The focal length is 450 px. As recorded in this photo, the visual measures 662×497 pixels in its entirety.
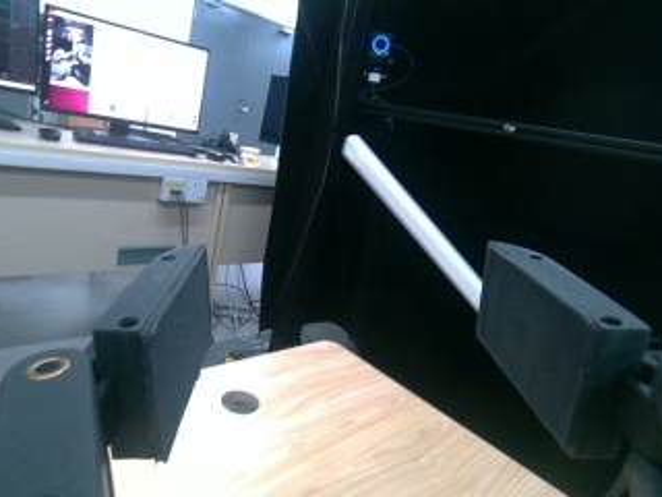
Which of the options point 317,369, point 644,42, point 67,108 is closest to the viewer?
point 317,369

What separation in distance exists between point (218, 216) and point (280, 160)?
1.208 feet

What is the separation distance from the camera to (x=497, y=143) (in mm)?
1285

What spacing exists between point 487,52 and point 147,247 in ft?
4.13

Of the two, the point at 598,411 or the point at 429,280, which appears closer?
the point at 598,411

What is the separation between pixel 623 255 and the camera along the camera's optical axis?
3.569ft

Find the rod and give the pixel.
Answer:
(410, 222)

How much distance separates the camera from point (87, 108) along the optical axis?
1.60m

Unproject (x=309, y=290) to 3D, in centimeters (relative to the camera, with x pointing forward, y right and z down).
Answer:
(171.7, -8.7, 16.2)

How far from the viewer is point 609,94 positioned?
42.76 inches

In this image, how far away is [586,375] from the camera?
74 mm

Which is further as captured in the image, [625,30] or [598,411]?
[625,30]

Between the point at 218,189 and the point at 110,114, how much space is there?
507mm

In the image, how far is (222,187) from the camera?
1684 mm

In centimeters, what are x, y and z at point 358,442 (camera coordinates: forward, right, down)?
(54.6, 3.3, 23.5)

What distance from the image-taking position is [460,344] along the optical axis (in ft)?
4.64

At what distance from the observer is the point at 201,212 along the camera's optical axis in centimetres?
165.7

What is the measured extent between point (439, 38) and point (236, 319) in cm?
140.0
